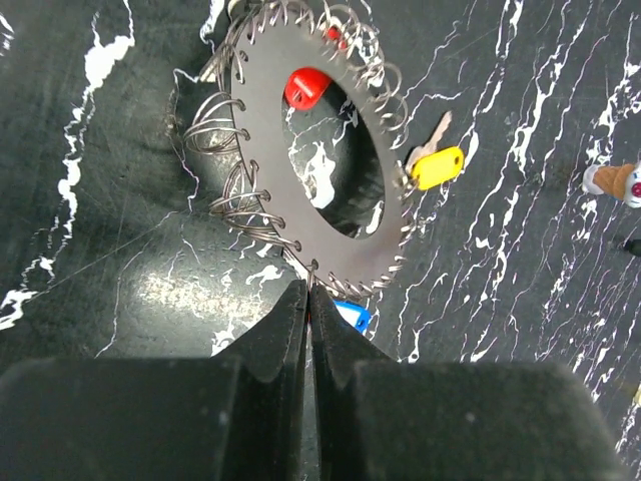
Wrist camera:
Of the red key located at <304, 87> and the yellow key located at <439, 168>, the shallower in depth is the red key.
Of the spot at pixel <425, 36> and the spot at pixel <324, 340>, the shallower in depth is the spot at pixel <324, 340>.
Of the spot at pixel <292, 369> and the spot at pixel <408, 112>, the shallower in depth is the spot at pixel <292, 369>.
